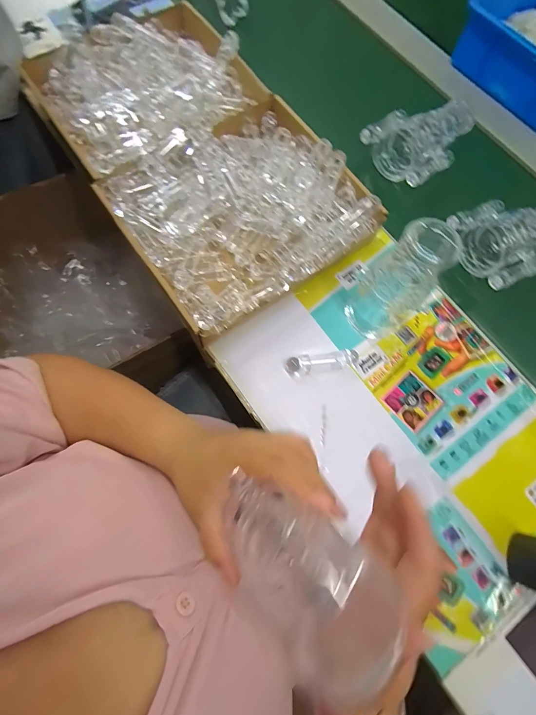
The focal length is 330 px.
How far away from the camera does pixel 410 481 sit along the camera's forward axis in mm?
406

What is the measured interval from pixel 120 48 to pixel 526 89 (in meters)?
0.699

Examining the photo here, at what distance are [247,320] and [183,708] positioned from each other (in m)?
0.379

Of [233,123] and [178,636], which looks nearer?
[178,636]

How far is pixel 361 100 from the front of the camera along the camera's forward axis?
747mm

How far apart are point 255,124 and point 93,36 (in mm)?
310

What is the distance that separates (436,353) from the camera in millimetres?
463

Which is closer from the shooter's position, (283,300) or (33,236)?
(283,300)

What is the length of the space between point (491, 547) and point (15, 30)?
107.5cm

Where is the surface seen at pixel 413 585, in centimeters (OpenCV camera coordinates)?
(7.8, 12.3, 17.8)

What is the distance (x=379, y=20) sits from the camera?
86.3cm

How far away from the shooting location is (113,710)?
0.186 m

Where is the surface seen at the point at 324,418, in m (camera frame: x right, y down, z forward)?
(0.074, 0.080, 0.435)

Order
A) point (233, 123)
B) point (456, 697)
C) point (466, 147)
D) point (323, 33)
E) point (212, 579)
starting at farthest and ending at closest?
point (323, 33) → point (466, 147) → point (233, 123) → point (456, 697) → point (212, 579)

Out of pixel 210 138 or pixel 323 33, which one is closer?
pixel 210 138

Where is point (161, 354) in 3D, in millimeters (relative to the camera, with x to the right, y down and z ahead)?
(-186, -5, 576)

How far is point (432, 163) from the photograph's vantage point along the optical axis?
525 millimetres

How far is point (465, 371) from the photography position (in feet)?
1.489

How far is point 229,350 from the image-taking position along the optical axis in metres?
0.458

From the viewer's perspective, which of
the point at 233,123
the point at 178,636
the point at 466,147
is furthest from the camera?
the point at 466,147

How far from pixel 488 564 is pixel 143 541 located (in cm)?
39.9

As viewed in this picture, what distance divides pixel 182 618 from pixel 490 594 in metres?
0.365

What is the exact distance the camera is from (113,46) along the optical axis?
0.541m
